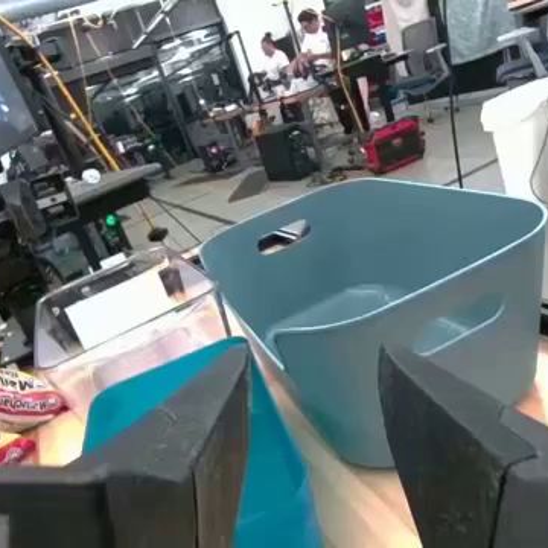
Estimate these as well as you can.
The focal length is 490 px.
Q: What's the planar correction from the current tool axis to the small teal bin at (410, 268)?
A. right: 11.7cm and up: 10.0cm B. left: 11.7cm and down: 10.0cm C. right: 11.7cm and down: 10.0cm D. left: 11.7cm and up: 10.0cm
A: C.
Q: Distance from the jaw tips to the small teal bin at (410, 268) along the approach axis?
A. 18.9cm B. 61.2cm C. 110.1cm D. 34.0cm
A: D.
